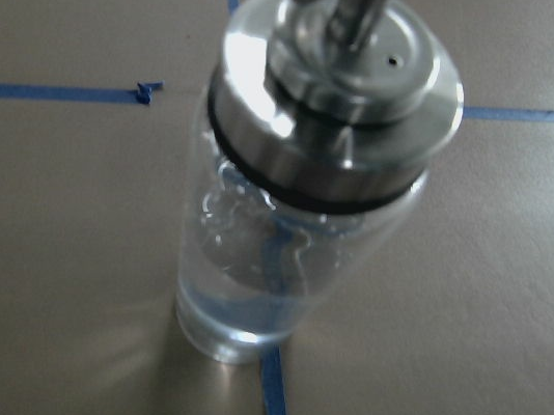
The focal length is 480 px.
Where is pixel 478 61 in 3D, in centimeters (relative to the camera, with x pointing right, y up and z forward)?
(15.3, 11.0, 36.5)

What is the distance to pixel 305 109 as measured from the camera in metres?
0.100

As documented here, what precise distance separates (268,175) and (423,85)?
0.038 metres

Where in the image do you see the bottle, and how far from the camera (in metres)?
[275, 266], 0.137 metres

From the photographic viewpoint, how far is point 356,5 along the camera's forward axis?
95 millimetres

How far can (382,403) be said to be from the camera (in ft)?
0.769

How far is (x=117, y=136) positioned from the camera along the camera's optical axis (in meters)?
0.267

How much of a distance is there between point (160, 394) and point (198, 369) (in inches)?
0.77

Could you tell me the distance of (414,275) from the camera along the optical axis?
0.270 meters

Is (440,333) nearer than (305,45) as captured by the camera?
No

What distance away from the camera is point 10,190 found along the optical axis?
0.785ft

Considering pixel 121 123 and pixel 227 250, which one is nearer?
pixel 227 250

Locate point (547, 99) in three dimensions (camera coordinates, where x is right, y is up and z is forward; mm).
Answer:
(203, 81, 363)

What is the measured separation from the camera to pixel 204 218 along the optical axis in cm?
13.7

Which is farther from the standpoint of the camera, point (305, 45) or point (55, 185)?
point (55, 185)

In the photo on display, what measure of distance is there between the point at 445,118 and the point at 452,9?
1.083 feet

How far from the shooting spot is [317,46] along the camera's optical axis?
100 millimetres

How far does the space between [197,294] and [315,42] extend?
4.23 inches
